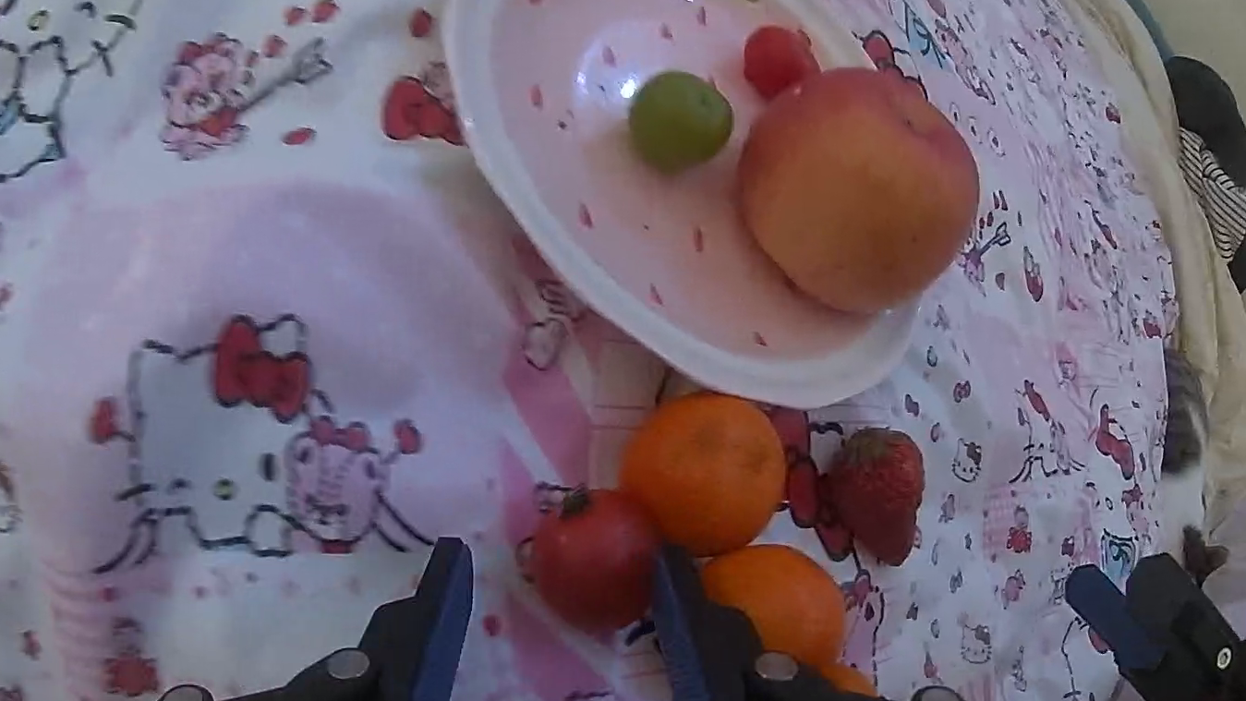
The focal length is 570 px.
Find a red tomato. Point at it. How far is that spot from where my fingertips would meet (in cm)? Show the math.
Where the fingertips would meet: at (557, 561), depth: about 13.1 cm
Red tomato: at (594, 561), depth: about 11.9 cm
Ahead = object depth - fingertip depth = 11.9 - 13.1 = -1.2 cm
Right of the fingertips: about 0.8 cm
Down from the fingertips: about -0.3 cm
Total distance = sqrt(ahead^2 + right^2 + down^2) = sqrt((-1.2)^2 + 0.8^2 + (-0.3)^2) = 1.5 cm
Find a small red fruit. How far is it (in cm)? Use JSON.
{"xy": [779, 57], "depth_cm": 17.7}
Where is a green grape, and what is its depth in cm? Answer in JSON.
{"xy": [679, 122], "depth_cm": 14.7}
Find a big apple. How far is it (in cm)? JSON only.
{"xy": [862, 187], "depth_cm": 12.8}
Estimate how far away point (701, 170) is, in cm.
17.6
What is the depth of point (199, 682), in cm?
9.9
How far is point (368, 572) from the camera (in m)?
0.12
